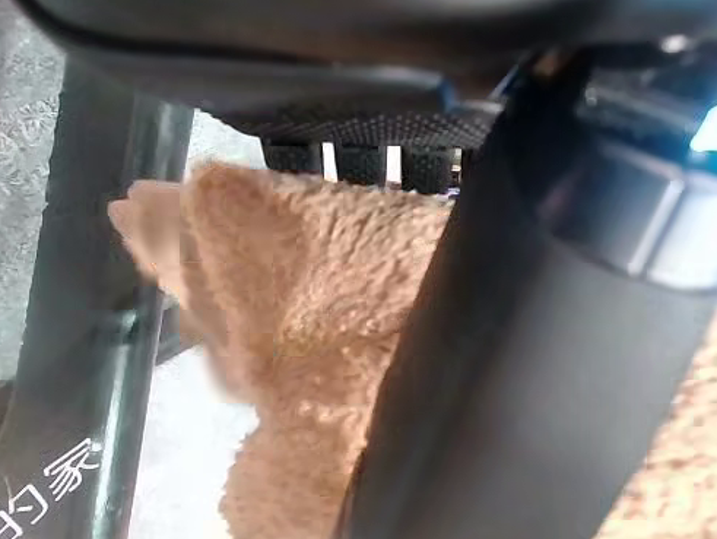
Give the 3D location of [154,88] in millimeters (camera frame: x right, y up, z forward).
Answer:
(-33, 29, 72)

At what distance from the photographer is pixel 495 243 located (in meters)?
0.067

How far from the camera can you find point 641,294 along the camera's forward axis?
0.059 m

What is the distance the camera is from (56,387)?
0.258 metres

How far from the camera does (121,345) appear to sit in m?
0.282

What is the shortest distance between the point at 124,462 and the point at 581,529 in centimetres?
28.0

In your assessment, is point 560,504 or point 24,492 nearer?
point 560,504

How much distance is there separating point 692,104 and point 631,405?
43 millimetres

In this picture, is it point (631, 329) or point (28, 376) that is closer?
point (631, 329)

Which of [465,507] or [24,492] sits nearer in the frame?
[465,507]

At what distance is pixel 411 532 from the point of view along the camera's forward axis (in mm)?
79

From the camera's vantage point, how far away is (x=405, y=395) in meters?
0.081

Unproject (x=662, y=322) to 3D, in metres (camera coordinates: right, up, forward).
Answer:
(0.043, -0.007, 0.060)

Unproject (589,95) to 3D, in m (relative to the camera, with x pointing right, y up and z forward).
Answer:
(0.031, 0.024, 0.057)

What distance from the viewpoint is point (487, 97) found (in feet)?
0.212

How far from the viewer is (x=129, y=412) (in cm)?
28.1

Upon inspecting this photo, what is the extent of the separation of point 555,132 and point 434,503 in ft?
0.207

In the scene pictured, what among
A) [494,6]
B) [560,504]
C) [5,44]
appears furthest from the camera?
[5,44]

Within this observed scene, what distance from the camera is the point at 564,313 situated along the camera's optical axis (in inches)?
2.49

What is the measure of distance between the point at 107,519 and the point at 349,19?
1.031ft

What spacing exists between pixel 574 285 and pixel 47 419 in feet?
0.944

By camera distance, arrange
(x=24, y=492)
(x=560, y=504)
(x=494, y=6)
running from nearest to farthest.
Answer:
(x=494, y=6) < (x=560, y=504) < (x=24, y=492)

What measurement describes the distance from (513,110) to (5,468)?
290 millimetres
